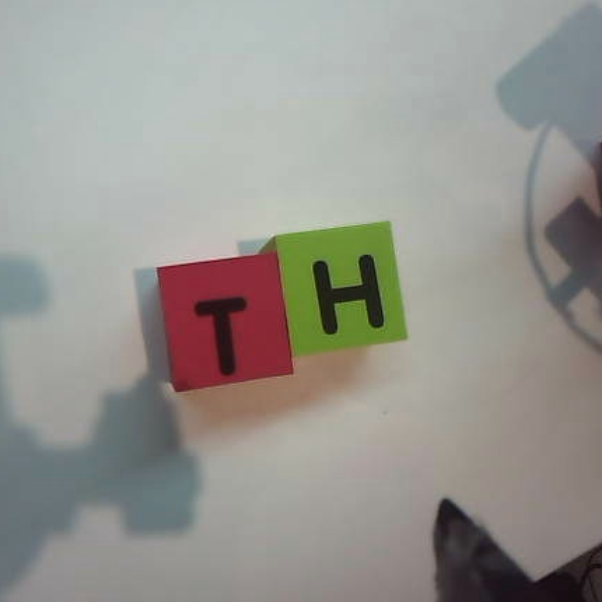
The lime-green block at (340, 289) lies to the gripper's right.
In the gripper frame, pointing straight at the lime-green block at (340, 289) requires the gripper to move down.
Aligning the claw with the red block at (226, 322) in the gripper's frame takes 1mm right and 63mm down.
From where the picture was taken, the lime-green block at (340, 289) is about 265mm away.
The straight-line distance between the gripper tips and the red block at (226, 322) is 160mm.
